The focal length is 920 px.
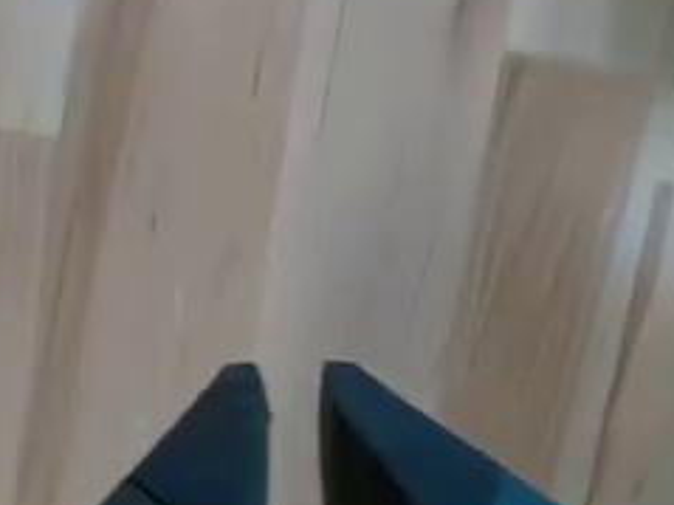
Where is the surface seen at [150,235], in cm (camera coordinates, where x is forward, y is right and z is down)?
(17.8, -3.7, -0.3)

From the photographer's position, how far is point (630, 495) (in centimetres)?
23.3

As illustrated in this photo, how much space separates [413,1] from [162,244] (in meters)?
0.07

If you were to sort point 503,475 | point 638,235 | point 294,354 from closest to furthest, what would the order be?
1. point 503,475
2. point 294,354
3. point 638,235

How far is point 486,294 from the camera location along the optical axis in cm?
20.7

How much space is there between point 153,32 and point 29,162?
0.03 meters

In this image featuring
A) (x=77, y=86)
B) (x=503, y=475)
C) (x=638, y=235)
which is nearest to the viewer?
(x=503, y=475)

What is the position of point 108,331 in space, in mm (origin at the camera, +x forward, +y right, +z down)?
(179, -46, 16)

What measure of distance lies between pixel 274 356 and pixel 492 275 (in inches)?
2.05

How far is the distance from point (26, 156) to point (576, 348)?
13.0cm

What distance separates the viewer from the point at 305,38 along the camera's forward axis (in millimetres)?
183

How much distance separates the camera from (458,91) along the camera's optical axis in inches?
7.71

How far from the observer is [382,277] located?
0.648ft

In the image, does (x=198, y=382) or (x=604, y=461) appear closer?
(x=198, y=382)

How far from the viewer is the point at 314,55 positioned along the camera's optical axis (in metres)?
0.18

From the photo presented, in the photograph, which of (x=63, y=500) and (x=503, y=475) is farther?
(x=63, y=500)

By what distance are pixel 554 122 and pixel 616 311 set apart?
0.05 meters

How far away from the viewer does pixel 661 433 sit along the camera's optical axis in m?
0.23

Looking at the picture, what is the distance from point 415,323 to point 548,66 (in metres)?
0.06

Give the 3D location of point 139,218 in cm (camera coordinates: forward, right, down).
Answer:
(17.7, -3.9, -0.7)

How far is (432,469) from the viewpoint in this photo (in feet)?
0.26

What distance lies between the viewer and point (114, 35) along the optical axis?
0.17 metres

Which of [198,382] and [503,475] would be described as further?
[198,382]
